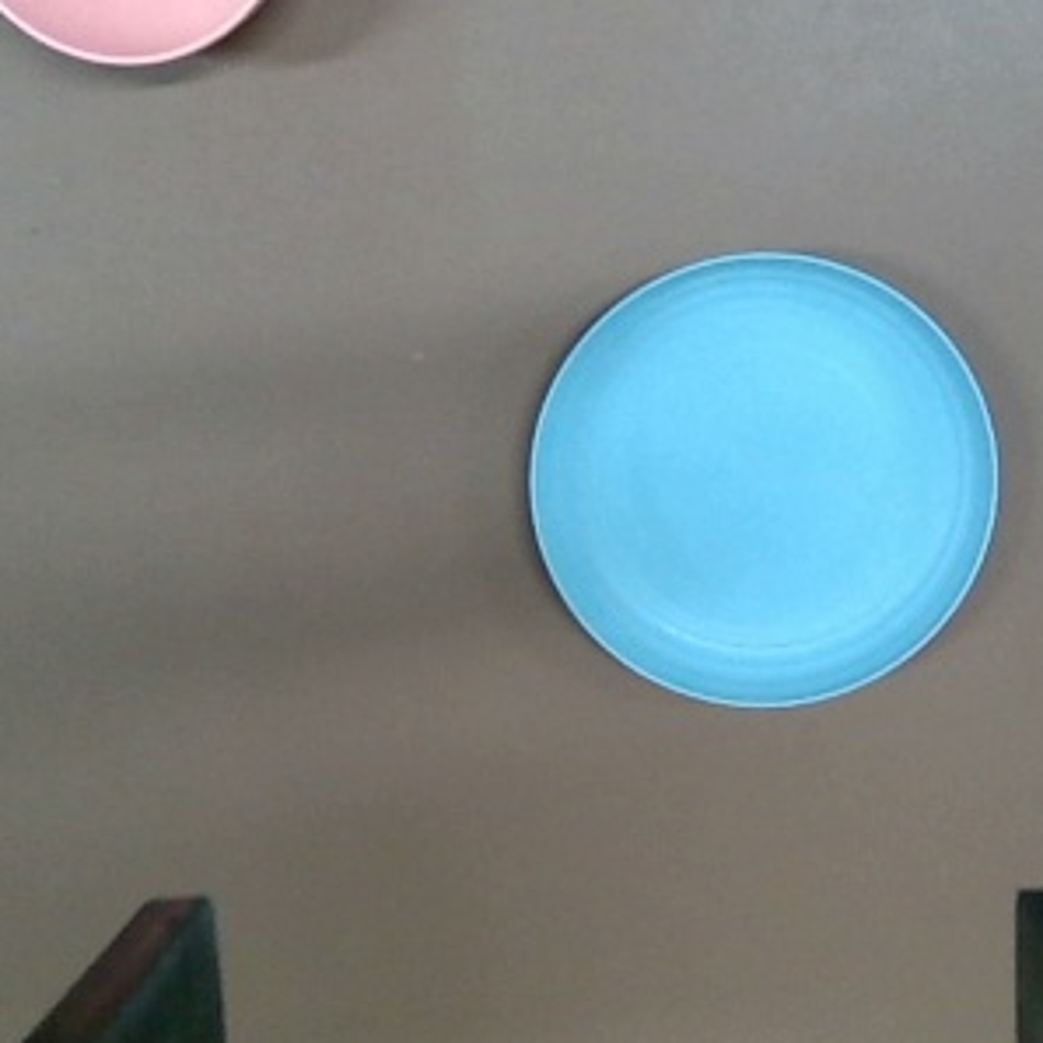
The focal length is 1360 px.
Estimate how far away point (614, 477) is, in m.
0.59
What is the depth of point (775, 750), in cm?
62.8
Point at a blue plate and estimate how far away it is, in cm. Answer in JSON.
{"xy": [761, 446], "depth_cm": 59.5}
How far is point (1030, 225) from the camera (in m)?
0.58
